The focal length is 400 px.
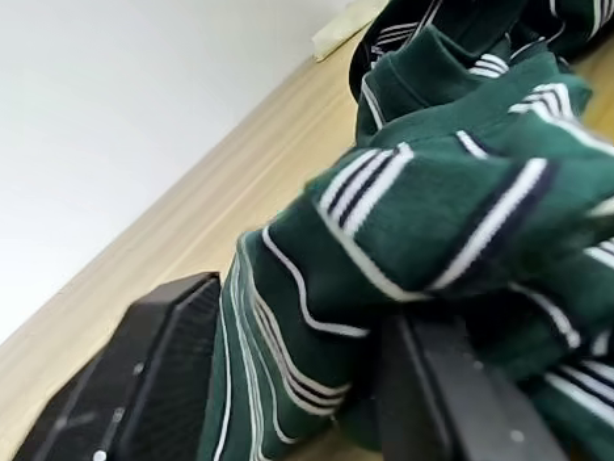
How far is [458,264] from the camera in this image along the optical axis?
0.216 ft

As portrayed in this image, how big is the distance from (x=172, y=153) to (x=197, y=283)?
2.029 ft

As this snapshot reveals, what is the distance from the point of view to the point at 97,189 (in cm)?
58.7

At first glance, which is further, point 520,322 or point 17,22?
point 17,22

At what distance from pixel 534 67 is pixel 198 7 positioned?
0.678m

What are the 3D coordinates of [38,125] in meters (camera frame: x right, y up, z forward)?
(-0.375, 0.147, 0.536)

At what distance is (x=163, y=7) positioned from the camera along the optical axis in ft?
2.094

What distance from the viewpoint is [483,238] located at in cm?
6.5

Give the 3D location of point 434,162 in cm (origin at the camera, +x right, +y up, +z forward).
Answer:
(2.3, 1.2, 7.4)

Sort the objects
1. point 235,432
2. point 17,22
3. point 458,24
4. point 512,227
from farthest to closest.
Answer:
point 17,22 → point 458,24 → point 235,432 → point 512,227

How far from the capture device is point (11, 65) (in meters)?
0.514

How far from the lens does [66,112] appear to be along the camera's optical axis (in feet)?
1.829

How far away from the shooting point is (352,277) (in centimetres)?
7.6

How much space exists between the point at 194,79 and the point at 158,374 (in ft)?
2.276

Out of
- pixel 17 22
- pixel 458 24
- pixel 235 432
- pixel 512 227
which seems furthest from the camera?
pixel 17 22

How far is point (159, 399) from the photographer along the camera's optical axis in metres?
0.061

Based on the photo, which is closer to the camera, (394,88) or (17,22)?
(394,88)

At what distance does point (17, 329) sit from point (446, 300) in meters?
0.635

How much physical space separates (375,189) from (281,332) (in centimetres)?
4.2

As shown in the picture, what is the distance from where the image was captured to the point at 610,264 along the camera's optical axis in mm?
84

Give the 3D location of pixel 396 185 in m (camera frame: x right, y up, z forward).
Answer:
(0.016, 0.008, 0.074)

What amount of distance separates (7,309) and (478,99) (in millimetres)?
627

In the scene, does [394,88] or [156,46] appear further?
[156,46]
